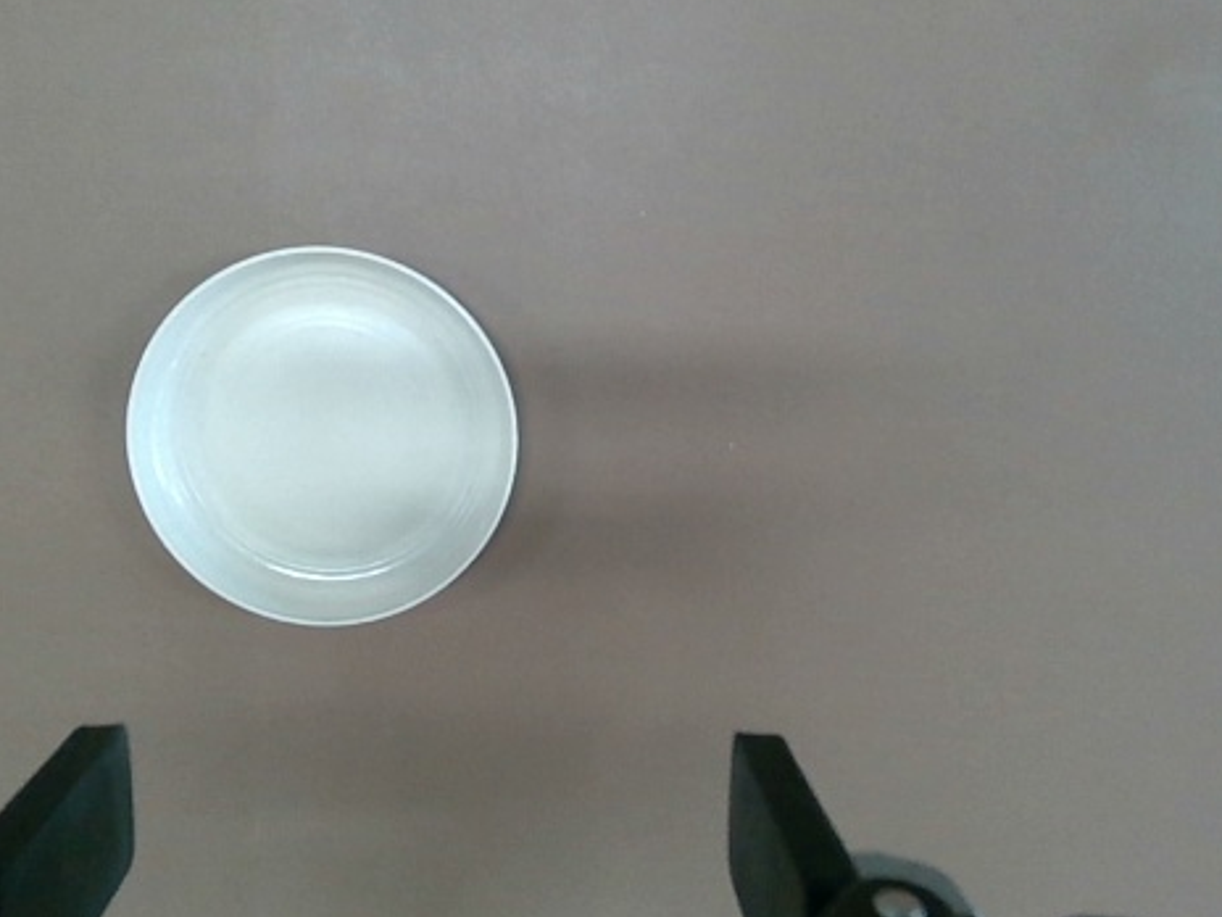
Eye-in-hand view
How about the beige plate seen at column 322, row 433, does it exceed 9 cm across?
Yes.
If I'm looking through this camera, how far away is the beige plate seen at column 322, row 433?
54.0 cm.
